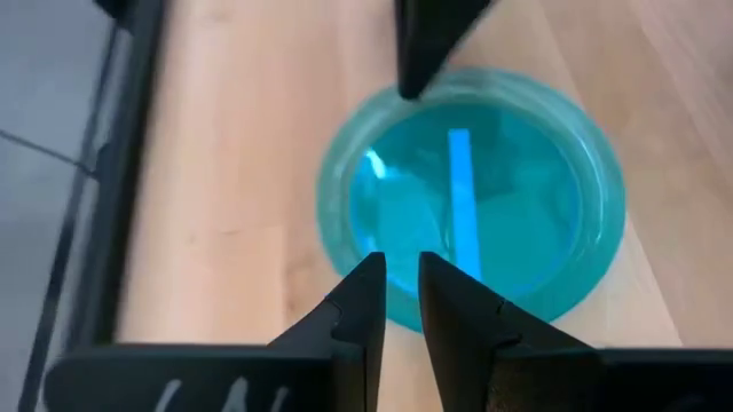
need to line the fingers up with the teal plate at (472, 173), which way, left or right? right
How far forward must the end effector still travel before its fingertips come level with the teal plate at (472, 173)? about 4.4 in
